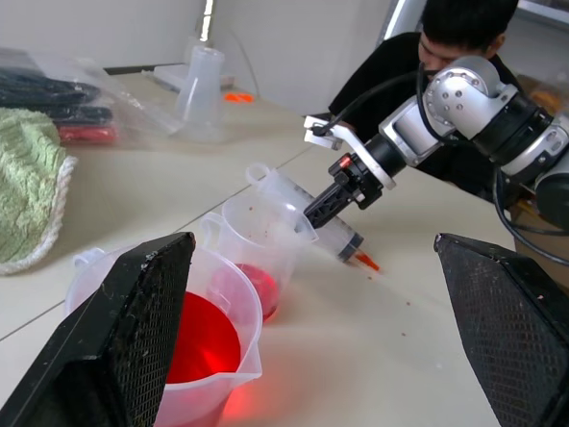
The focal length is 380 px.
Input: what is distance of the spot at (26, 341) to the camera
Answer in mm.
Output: 253 mm
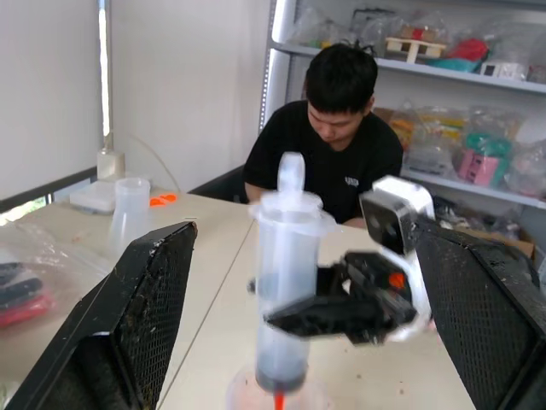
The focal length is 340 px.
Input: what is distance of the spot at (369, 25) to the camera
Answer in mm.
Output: 1519 mm
